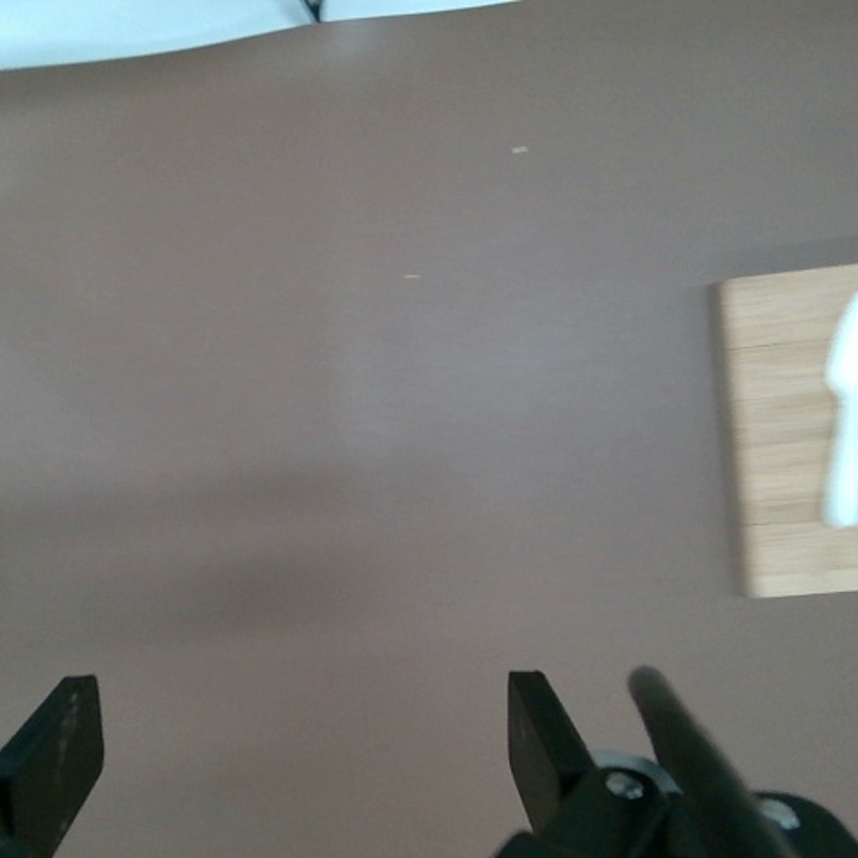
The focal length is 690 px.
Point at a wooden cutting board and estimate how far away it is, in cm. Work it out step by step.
Position in the image: (780, 317)
Endpoints: (816, 271), (842, 590)
Apparent size = sqrt((842 - 816)^2 + (590 - 271)^2) = 320 px
Physical size ≈ 23.4 cm
Distance = focal length * physical size / apparent size = 690 * 23.4 / 320 = 50.5 cm
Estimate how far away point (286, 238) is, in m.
0.540
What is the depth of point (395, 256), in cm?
53.4
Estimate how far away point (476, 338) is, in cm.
53.1
